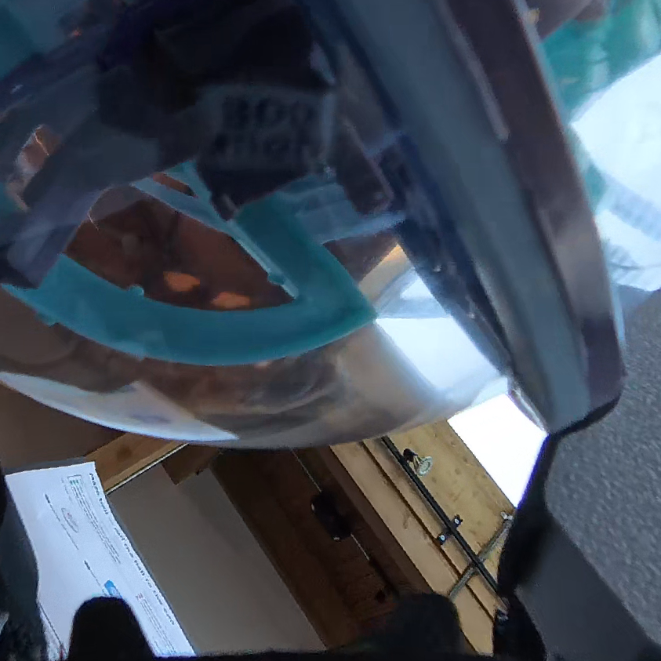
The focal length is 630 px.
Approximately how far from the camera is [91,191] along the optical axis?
0.06 metres

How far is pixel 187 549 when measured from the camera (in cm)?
421.2

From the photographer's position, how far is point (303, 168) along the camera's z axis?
0.06m

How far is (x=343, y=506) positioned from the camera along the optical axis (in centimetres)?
414.1

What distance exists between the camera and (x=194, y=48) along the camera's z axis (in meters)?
0.06

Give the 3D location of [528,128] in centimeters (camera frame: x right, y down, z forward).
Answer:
(1.7, -1.8, 5.5)

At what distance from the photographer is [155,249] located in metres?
0.07

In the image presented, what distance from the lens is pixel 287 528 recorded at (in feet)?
14.87

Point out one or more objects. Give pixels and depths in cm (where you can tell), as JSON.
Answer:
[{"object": "maze ball", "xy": [93, 82], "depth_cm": 5.7}, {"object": "band", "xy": [542, 205]}]

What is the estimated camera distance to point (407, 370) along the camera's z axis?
8.0 cm
